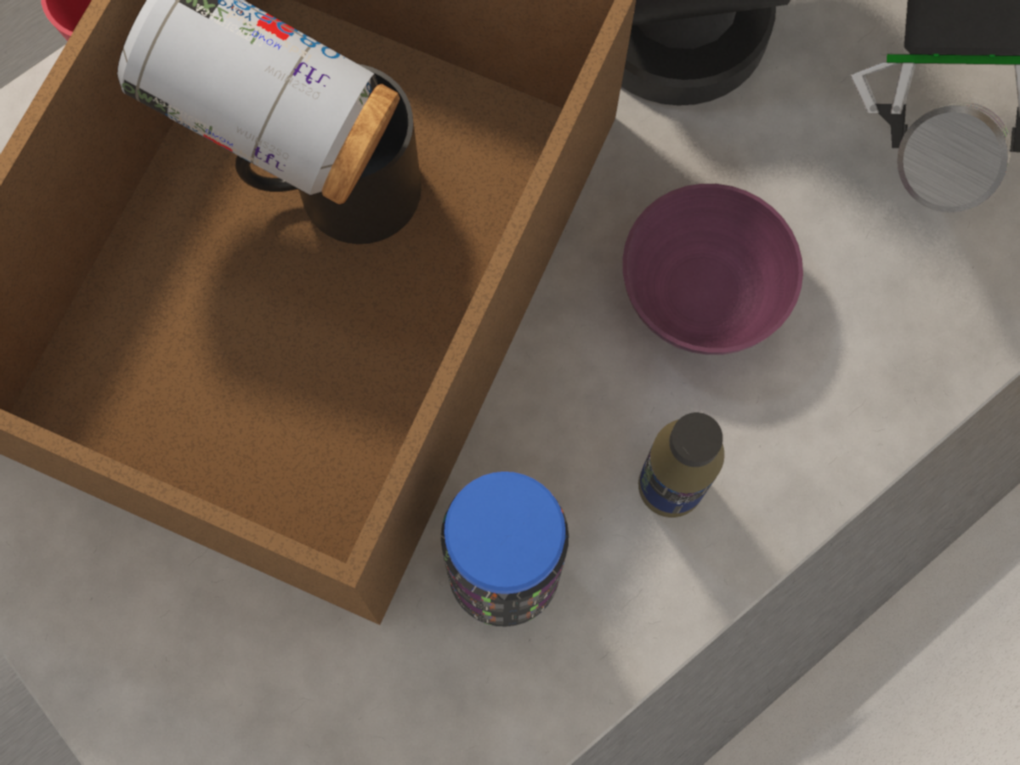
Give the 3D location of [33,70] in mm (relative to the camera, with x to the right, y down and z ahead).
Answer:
(-349, -229, 1034)

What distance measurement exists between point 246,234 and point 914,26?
46.9cm

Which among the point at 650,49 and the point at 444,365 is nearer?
the point at 444,365

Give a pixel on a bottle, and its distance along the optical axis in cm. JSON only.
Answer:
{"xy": [682, 465], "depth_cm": 83.7}

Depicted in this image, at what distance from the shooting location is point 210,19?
81.3cm

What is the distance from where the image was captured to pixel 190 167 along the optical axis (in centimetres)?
100.9

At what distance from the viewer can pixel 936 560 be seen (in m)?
1.582

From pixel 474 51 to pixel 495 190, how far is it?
0.099 meters

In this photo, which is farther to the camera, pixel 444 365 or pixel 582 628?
pixel 582 628

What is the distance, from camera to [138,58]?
812 millimetres

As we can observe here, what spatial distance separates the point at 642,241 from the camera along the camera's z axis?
96.9 centimetres

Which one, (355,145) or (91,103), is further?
(91,103)

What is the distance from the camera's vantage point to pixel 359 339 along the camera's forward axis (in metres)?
0.974

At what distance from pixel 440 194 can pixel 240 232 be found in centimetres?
14.4

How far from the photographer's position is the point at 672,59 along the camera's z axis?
1.001 m

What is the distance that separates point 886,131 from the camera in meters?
1.025

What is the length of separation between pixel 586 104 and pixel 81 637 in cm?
47.0

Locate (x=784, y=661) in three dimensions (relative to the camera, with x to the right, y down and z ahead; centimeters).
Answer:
(30.8, 31.3, 158.2)

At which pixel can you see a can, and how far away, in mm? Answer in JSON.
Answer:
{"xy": [954, 156], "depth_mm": 876}
